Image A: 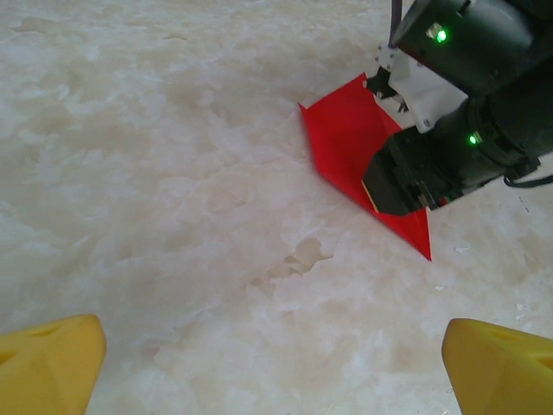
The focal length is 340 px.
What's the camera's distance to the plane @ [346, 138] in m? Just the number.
0.359
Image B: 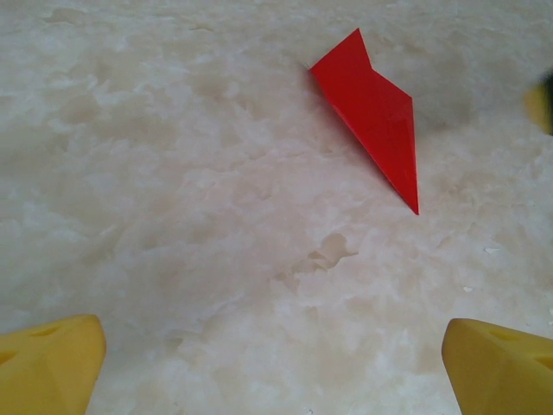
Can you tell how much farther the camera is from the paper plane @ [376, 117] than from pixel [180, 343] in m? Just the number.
0.078
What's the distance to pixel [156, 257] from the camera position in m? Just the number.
0.278
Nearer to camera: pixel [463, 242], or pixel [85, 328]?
pixel [85, 328]
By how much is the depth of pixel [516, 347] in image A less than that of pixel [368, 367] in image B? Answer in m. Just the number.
0.189
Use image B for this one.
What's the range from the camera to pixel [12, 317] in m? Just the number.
0.243
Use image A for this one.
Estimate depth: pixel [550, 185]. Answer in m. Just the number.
0.404
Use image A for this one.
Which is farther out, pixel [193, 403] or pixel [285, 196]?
pixel [285, 196]
